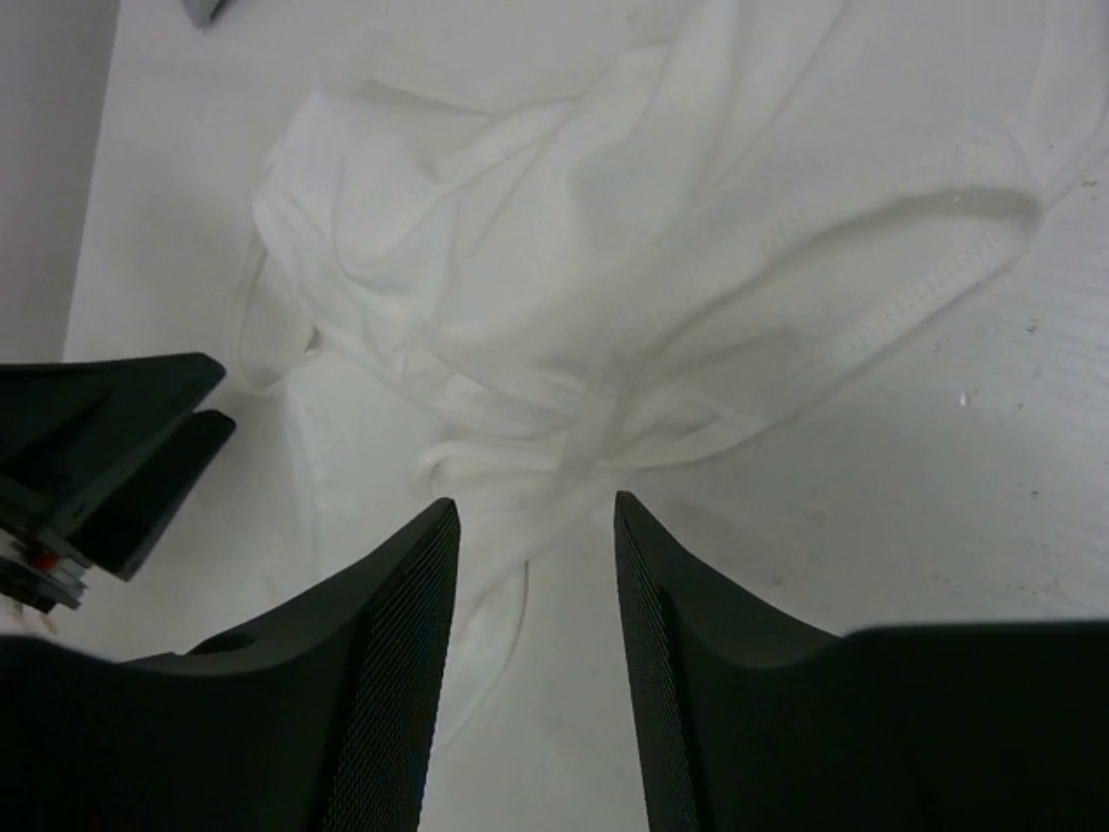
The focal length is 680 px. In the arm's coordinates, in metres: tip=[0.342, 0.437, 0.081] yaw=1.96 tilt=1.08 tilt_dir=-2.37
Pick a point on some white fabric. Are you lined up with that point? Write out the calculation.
White fabric: at (506, 290)
Spot straight below the gripper: (653, 502)
Error right in the image ≈ -0.036 m
Error up in the image ≈ 0.063 m
Image right, in the arm's axes = (cos(yaw), sin(yaw)) = (cos(1.96), sin(1.96)) = (-0.379, 0.925)
Image up, in the arm's axes = (-sin(yaw), cos(yaw)) = (-0.925, -0.379)
Move = error right × image right + error up × image up = -0.036 × (-0.379, 0.925) + 0.063 × (-0.925, -0.379) = (-0.045, -0.057) m
Target = tip + move = (0.342, 0.437) + (-0.045, -0.057) = (0.297, 0.380) m
Length of the move = √((-0.045)² + (-0.057)²) = 0.073 m
Lined up (within 0.02 m)? 0.073 ≥ 0.02, so no
